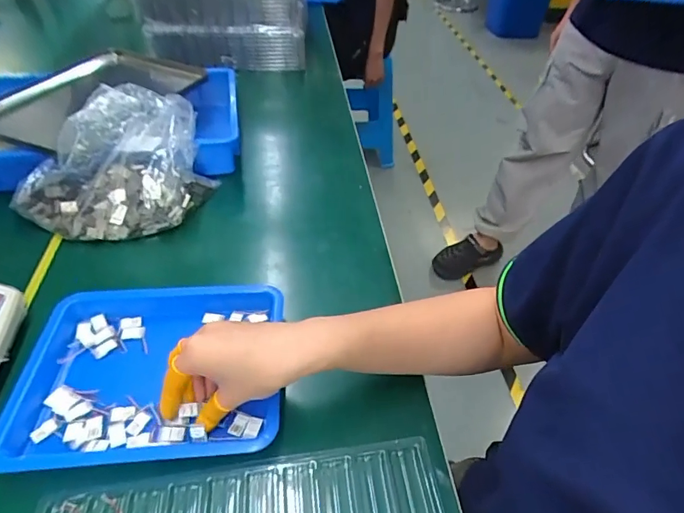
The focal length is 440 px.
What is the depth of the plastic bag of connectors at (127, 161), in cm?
55.6
